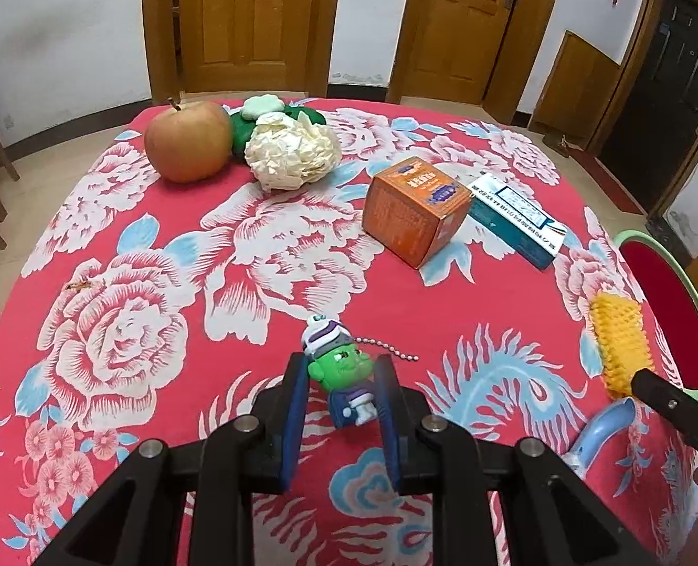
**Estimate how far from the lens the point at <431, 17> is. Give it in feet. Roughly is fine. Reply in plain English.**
5 feet.

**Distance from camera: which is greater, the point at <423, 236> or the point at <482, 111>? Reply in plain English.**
The point at <482, 111> is the farther one.

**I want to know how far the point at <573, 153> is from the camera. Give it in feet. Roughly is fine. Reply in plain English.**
Somewhere near 6 feet.

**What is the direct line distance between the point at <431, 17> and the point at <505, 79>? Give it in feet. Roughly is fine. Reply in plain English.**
It's about 2 feet.

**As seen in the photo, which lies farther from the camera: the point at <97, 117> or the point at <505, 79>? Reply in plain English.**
The more distant is the point at <505, 79>.

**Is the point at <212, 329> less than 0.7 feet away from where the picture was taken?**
yes

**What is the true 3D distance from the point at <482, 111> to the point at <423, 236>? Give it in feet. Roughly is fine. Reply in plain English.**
Just about 8 feet.

